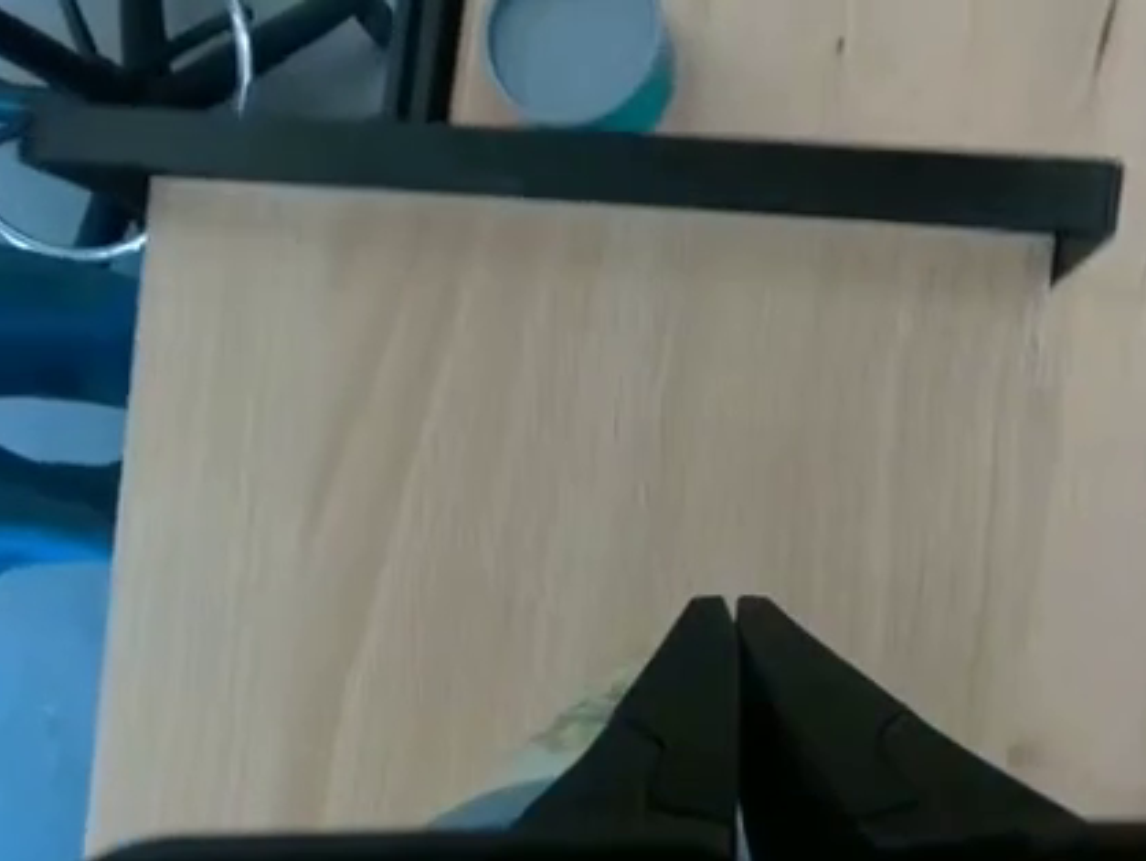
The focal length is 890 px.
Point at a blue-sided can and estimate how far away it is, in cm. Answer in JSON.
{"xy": [577, 56], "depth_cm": 30.0}
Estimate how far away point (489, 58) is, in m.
0.302
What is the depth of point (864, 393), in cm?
16.9
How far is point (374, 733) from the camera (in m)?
0.189
